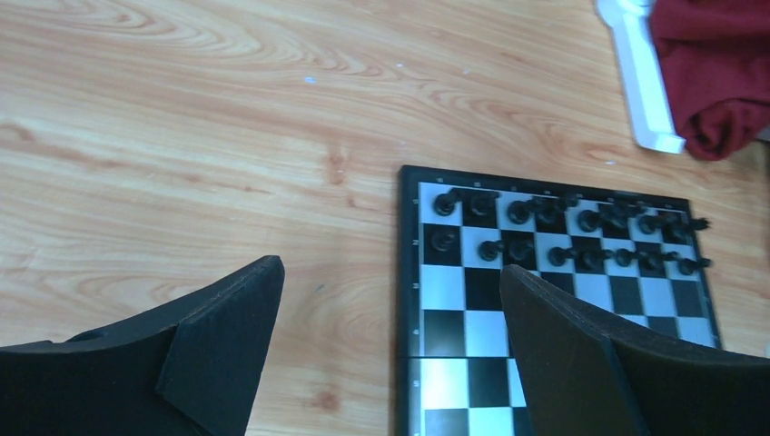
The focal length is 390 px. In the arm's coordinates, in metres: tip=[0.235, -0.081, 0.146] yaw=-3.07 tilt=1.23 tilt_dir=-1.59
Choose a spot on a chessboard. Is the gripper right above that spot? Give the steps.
Chessboard: at (605, 241)
Going straight down, the gripper lands at: (346, 313)
Gap right in the picture: about 0.210 m
Gap up in the picture: about 0.065 m
Picture right, in the arm's axes = (cos(yaw), sin(yaw)) = (cos(-3.07), sin(-3.07)) = (-0.997, -0.072)
Picture up, in the arm's axes = (-sin(yaw), cos(yaw)) = (0.072, -0.997)
Move = gap right * picture right + gap up * picture up = 0.210 * (-0.997, -0.072) + 0.065 * (0.072, -0.997) = (-0.205, -0.080) m
Goal = tip + move = (0.235, -0.081) + (-0.205, -0.080) = (0.030, -0.161) m
Length of the move = sqrt((-0.205)^2 + (-0.080)^2) = 0.220 m
Lined up (within 0.02 m)? 0.220 >= 0.02, so no
